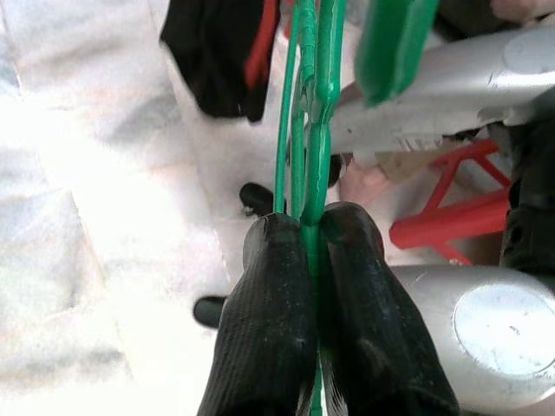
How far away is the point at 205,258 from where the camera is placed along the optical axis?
2.558 ft

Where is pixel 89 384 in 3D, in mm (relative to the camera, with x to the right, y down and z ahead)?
(-362, 330, 662)

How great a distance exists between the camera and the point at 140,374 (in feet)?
2.262

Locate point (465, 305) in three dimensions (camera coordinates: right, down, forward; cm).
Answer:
(11.2, 5.8, 21.3)

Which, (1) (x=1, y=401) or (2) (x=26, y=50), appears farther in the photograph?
(2) (x=26, y=50)

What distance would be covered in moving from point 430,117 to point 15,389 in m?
0.794

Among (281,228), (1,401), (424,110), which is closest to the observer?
(281,228)

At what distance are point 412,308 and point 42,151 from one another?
87.2cm

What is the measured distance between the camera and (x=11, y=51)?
774mm

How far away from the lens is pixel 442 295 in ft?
0.724

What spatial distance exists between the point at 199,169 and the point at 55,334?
43.8 centimetres

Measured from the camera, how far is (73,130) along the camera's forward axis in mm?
769

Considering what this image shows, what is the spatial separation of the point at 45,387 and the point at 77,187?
0.386 metres

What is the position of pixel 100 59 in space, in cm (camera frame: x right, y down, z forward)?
(-42.9, -35.8, 82.6)

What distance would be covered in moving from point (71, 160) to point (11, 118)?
0.493 ft

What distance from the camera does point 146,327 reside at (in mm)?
712

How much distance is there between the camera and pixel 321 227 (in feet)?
0.286

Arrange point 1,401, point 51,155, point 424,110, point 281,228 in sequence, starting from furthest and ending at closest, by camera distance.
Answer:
1. point 51,155
2. point 1,401
3. point 424,110
4. point 281,228

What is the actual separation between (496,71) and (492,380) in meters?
0.220

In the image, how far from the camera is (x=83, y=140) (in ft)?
2.526

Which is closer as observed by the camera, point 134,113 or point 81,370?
point 81,370

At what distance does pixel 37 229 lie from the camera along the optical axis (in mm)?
699
